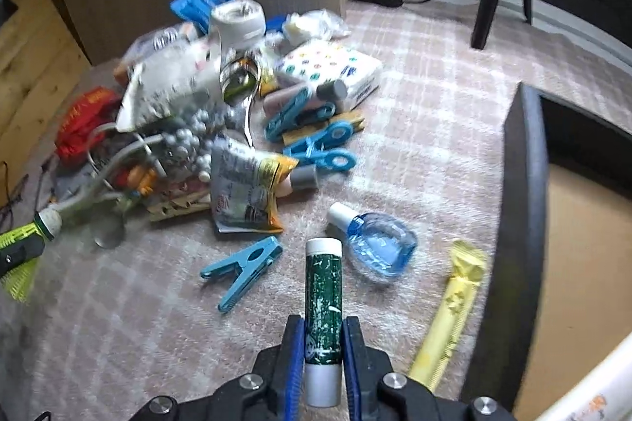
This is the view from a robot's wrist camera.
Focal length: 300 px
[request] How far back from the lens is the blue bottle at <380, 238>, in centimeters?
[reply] Around 16.7 centimeters.
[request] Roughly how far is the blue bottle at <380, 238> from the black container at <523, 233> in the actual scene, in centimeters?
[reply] Around 7.9 centimeters.
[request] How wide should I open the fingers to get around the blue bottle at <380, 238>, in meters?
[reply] Around 0.035 meters.
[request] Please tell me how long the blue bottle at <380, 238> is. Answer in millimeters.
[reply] Around 54 millimeters.
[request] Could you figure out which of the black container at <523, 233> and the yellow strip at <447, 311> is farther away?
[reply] The yellow strip.
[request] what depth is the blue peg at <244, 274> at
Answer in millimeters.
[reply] Around 169 millimeters.
